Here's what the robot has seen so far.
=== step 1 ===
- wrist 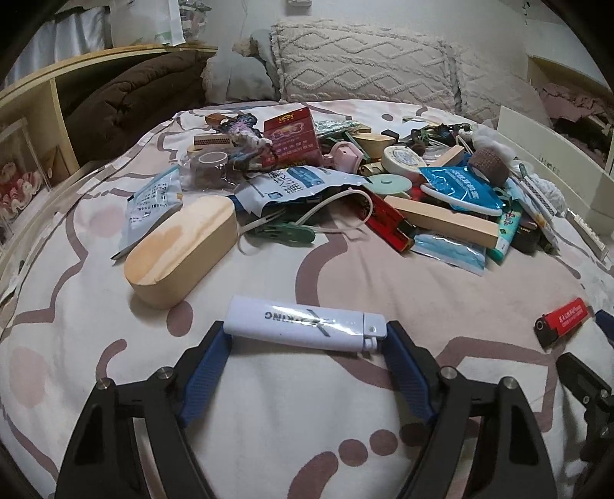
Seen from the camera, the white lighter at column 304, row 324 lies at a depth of 4 inches.
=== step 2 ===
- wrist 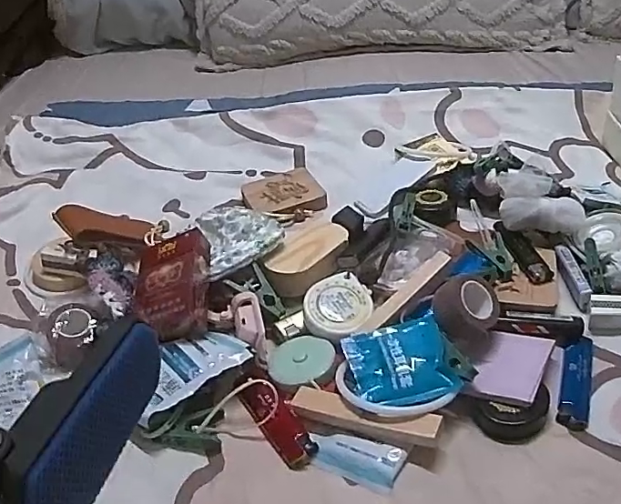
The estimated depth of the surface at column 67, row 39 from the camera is 36 inches.
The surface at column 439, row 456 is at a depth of 13 inches.
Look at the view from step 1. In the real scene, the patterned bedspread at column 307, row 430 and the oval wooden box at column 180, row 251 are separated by 4 inches, point to point.
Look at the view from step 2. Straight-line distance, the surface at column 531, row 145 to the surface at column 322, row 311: 13 inches.
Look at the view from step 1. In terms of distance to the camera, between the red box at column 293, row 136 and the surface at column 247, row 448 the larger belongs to the red box at column 293, row 136.
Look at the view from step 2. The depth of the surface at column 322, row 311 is 16 inches.
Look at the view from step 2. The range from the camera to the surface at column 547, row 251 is 17 inches.
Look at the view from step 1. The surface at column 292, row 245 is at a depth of 6 inches.
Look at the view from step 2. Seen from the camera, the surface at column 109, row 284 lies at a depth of 15 inches.
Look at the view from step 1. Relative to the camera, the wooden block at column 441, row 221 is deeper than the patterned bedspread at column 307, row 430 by 3 inches.
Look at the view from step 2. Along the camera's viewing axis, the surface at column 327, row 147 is 24 inches out.
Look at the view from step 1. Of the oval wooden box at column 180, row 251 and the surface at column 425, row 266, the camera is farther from the surface at column 425, row 266.
